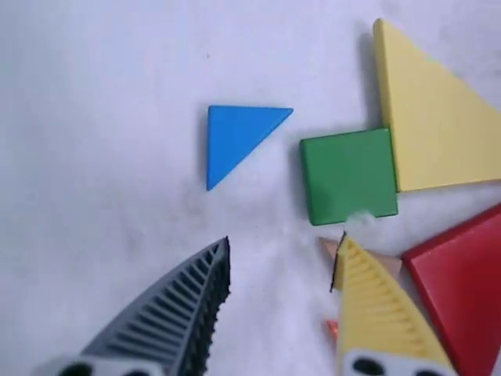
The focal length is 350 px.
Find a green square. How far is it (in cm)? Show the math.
Location: (348, 176)
Edges: (304, 183), (395, 170)
Span in pixels = sqrt((395 - 304)^2 + (183 - 170)^2) = 92 px
Real span ≈ 3.6 cm
Distance from the camera = focal length * real span / span in pixels = 350 * 3.6 / 92 = 13.7 cm
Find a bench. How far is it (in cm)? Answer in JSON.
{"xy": [95, 117], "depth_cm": 15.2}
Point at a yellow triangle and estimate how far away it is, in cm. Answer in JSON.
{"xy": [438, 126], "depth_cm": 14.1}
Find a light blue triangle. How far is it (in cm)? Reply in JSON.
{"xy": [236, 137], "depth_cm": 14.2}
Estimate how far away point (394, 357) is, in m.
0.078
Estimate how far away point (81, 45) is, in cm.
15.1
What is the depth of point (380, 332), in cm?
8.6
